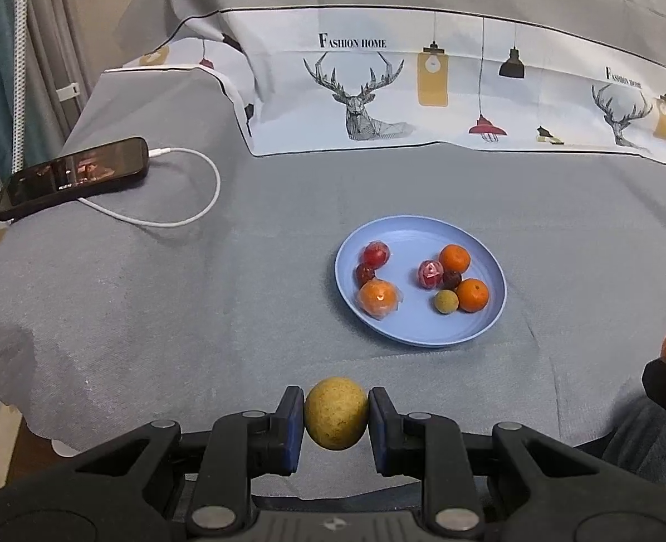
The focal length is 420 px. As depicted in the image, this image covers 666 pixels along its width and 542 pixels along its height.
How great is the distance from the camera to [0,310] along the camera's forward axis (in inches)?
9.48

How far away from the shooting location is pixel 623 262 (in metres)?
0.51

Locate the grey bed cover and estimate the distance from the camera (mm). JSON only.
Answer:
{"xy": [127, 287], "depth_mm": 302}

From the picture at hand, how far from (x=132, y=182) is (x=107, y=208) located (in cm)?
3.6

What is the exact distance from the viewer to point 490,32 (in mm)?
670

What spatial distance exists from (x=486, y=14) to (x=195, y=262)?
700 mm

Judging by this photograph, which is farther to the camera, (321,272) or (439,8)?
(439,8)

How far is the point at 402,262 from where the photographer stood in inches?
19.54

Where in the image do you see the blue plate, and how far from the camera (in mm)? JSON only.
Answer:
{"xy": [484, 328], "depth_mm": 411}

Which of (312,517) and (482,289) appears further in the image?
(482,289)

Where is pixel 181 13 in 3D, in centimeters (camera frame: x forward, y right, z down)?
(64.8, -29.1, -49.9)

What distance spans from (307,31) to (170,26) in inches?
10.89

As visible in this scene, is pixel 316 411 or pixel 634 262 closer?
pixel 316 411

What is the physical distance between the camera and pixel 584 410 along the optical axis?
0.36 meters

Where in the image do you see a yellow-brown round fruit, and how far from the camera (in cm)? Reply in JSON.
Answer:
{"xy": [336, 412], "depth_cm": 12.3}

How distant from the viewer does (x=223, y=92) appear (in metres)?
0.57

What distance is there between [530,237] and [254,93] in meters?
0.52

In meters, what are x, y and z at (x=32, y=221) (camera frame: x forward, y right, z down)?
(0.306, -0.276, -0.050)

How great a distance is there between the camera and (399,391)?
1.270ft

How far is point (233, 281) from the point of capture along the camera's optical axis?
45.6 cm
